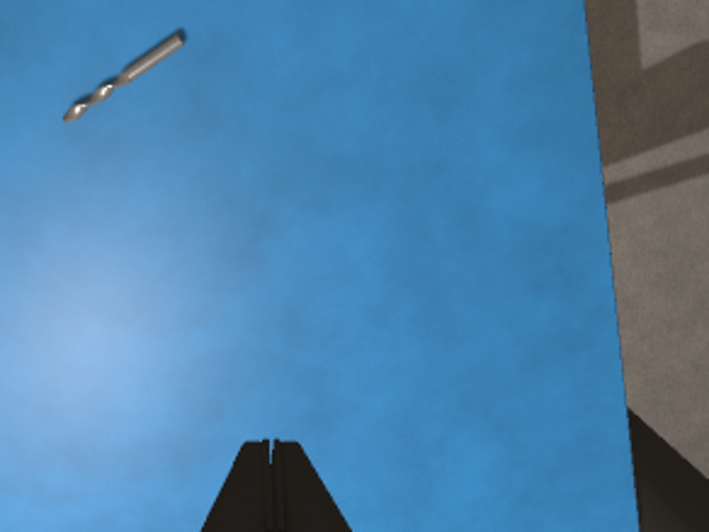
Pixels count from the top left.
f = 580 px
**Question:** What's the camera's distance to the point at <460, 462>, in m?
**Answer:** 0.401 meters

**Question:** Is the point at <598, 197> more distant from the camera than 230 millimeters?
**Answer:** Yes

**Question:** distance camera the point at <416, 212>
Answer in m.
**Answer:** 0.328 meters

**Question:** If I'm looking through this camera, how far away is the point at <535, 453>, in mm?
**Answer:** 411 millimeters

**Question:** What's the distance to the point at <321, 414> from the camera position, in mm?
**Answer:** 364 millimeters

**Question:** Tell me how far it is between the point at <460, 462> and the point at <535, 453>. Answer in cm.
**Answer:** 4.9 centimeters

